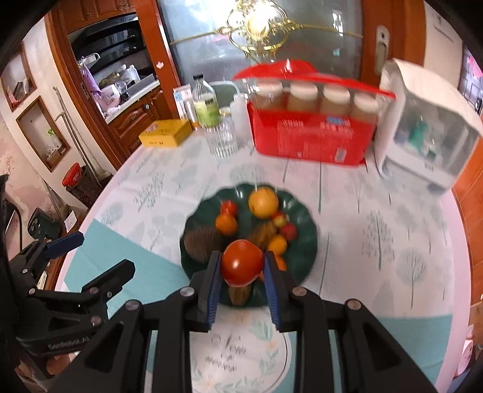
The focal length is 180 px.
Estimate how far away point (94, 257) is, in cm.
35.1
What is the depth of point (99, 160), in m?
1.176
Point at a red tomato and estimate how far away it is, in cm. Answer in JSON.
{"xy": [241, 262], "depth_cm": 10.6}
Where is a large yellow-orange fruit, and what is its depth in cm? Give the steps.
Position in the image: (263, 202)
Endpoints: (251, 212), (276, 194)
Size in pixels = √((276 - 251)² + (212 - 194)²) = 31 px
Physical size ≈ 5.3 cm
Depth = focal length × physical size / size in pixels = 180 × 5.3 / 31 = 30.8 cm
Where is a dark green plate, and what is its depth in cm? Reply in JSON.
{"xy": [302, 218], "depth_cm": 32.1}
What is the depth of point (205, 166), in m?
0.466
